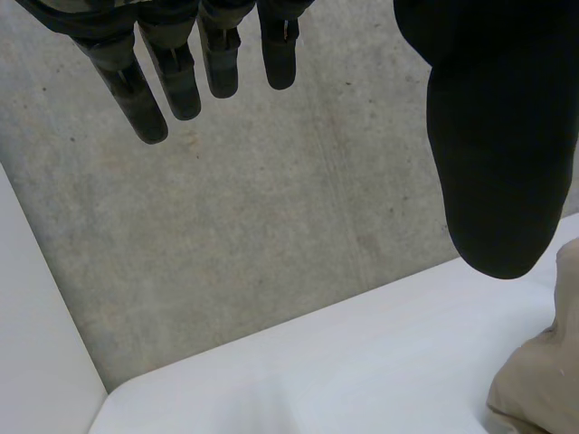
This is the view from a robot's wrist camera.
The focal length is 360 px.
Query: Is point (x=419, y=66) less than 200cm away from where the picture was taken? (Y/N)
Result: Y.
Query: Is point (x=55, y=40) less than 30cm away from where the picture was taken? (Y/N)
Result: N.
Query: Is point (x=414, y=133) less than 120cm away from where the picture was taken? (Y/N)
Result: Y.
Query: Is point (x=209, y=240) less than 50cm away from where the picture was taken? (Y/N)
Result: N.
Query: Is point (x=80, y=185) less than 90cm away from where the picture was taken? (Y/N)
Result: Y.
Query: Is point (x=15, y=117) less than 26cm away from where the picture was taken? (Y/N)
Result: N.
